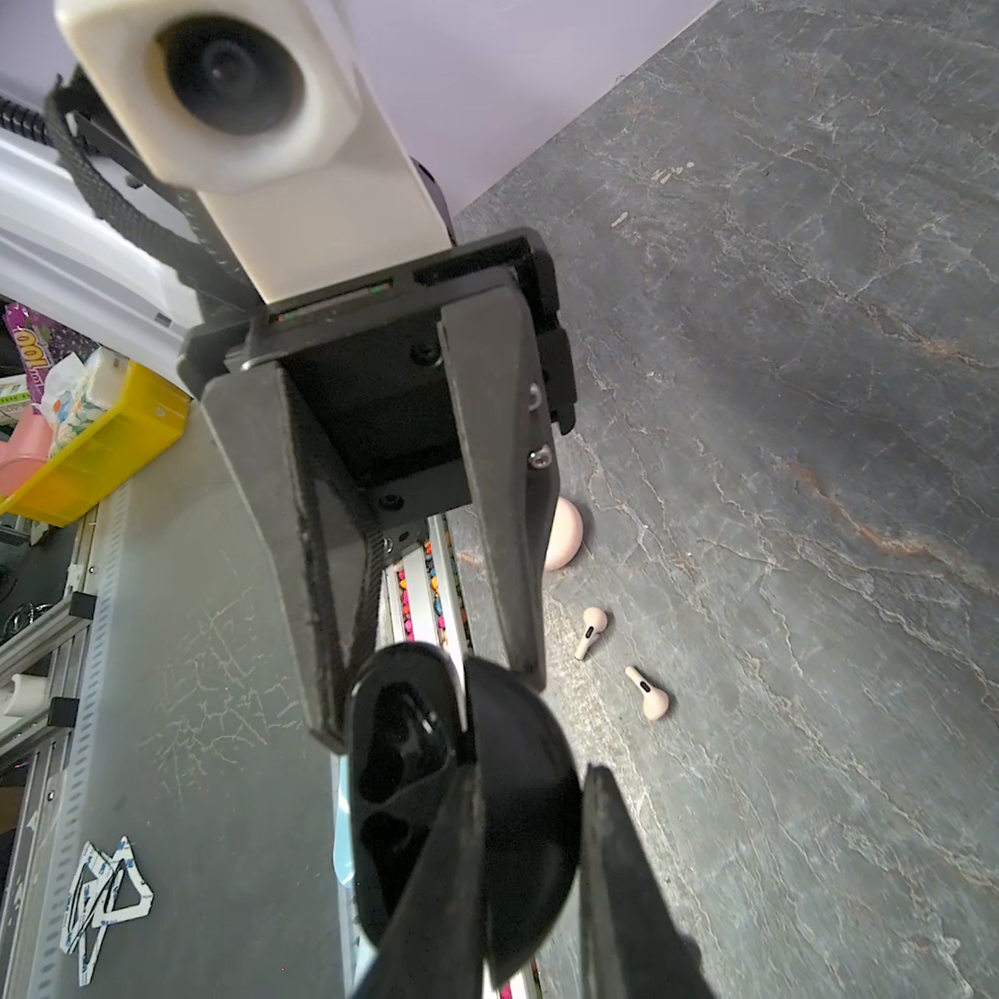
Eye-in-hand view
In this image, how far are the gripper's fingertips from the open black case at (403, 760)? 2.2 centimeters
